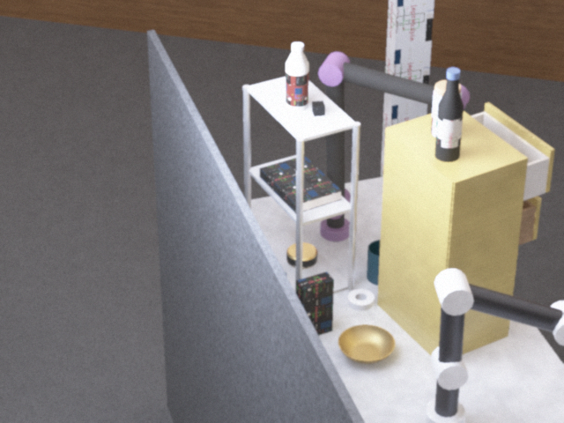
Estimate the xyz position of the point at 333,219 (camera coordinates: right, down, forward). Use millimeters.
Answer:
(145, 24, 4195)

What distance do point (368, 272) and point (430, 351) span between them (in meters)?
0.346

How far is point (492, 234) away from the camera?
3.635 metres

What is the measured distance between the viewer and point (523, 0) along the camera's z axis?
20.775ft

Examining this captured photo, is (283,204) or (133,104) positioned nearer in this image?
(283,204)

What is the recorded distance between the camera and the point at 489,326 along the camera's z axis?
3.808 meters

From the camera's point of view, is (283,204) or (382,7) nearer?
(283,204)

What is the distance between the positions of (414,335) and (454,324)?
0.452 m

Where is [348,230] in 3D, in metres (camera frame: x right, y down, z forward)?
(0.188, 0.053, 4.215)

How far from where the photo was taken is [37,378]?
4857mm

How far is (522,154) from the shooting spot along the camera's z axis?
11.733 ft

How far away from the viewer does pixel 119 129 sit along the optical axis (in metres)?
6.153

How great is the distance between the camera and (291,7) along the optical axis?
6.616 m

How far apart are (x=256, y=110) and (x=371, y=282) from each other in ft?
7.679

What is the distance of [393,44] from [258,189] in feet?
2.909

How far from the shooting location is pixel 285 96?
3.861 meters

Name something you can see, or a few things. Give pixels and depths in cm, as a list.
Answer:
- bottle [297,79]: 374.1 cm
- bowl [366,344]: 383.6 cm

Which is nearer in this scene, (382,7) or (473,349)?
(473,349)
